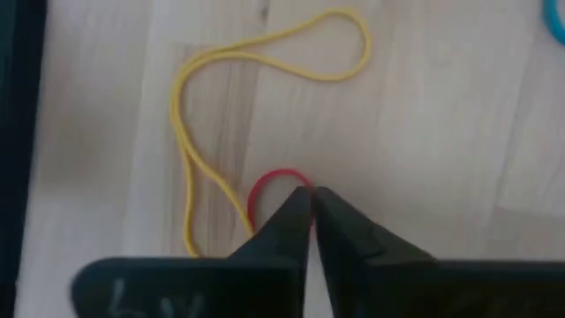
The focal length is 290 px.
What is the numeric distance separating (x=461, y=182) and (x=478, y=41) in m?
0.050

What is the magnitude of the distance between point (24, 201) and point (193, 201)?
0.078 meters

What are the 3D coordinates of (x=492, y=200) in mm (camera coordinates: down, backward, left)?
(16, -101, -75)

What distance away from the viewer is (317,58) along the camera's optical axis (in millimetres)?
106

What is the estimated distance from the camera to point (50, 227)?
0.123 meters

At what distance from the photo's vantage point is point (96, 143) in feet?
0.384

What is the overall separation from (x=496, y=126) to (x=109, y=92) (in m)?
0.148

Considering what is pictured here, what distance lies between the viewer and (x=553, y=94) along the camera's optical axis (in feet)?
0.319

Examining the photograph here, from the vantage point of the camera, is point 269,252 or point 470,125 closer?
point 269,252

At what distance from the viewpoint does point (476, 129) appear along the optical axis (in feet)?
0.330

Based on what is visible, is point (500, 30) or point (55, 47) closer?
point (500, 30)

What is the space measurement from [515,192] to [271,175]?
87 mm

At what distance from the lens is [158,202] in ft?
0.379

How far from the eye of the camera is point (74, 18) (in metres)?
0.117

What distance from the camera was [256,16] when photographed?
0.108 meters

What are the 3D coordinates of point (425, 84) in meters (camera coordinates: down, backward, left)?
(-0.026, -0.102, -0.051)

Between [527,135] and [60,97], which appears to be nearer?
[527,135]
